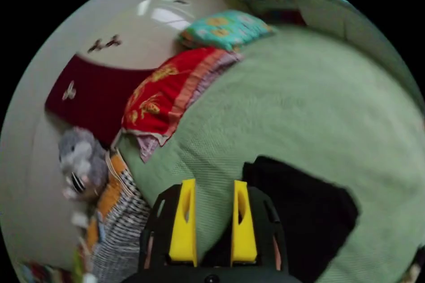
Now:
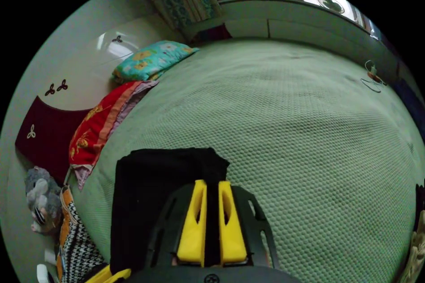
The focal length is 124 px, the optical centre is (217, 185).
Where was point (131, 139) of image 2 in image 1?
[239, 125]
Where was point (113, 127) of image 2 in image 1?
[193, 96]
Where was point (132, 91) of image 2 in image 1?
[215, 59]
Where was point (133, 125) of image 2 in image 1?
[233, 105]
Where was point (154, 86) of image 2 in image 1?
[242, 60]
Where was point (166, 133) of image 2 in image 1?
[300, 141]
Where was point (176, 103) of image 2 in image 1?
[296, 103]
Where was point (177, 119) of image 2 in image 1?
[308, 128]
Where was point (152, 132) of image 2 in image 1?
[276, 129]
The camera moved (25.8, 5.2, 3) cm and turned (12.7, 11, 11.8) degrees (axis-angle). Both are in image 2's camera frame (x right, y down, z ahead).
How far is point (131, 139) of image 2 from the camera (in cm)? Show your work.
In image 1: (239, 125)
Lens distortion: too large to triangulate
Estimated depth ≈ 34.7 cm
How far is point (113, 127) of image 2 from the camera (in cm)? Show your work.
In image 1: (193, 96)
Lens distortion: too large to triangulate
Estimated depth ≈ 45.3 cm
